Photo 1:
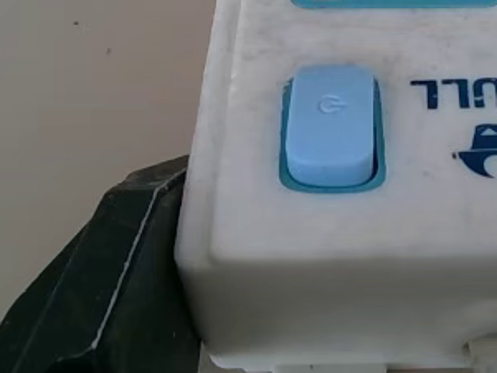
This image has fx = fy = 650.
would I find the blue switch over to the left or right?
right
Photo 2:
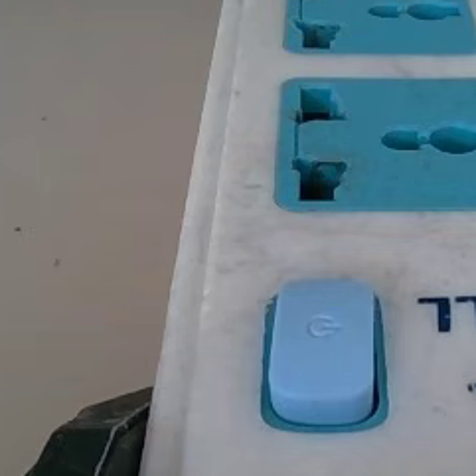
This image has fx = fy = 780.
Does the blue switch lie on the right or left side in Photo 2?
right
